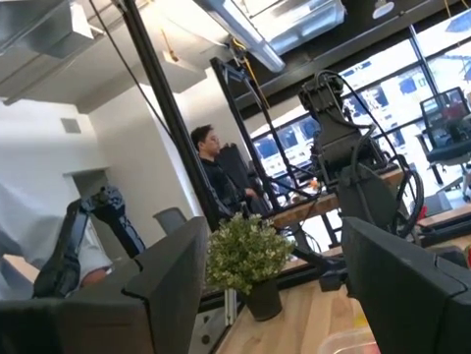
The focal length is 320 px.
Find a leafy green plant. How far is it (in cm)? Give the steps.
Location: (248, 251)
Edges: (229, 288), (262, 220)
Size in the image = sqrt((262 - 229)^2 + (288 - 220)^2) = 76 px
True size ≈ 15.2 cm
Depth = focal length * true size / size in the image = 320 * 15.2 / 76 = 64.0 cm
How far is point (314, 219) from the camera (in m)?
1.848
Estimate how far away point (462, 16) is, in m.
3.942
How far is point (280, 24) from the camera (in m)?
3.714
